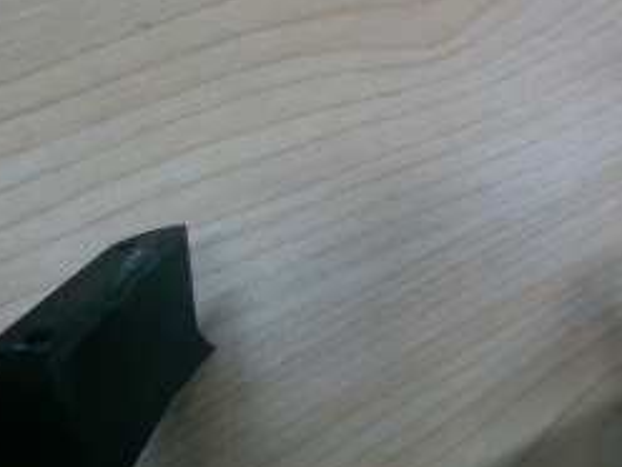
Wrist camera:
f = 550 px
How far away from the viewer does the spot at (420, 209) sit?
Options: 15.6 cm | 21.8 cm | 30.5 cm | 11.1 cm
11.1 cm
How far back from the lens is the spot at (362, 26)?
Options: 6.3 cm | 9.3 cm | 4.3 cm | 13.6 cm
13.6 cm
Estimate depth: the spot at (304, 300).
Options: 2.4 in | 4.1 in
4.1 in
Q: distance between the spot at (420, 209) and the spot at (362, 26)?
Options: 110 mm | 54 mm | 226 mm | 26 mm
54 mm
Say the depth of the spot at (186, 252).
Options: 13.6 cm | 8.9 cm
8.9 cm
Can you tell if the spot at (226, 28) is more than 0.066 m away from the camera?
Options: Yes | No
Yes
